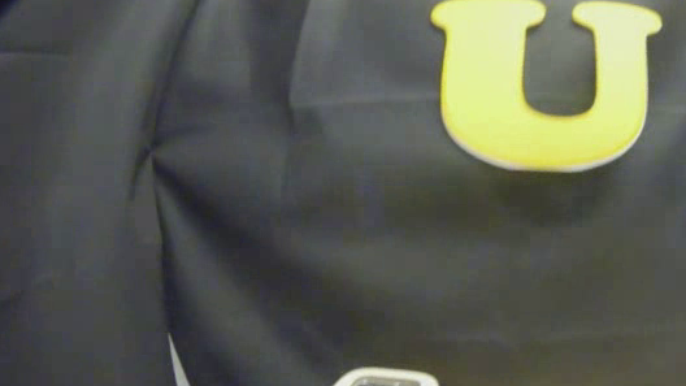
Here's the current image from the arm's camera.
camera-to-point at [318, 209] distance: 630 millimeters
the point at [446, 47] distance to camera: 570 millimeters
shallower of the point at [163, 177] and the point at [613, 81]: the point at [613, 81]
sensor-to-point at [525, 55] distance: 539 millimeters
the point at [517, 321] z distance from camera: 543 millimeters
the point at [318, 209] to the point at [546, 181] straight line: 332 millimeters
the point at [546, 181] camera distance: 517 millimeters
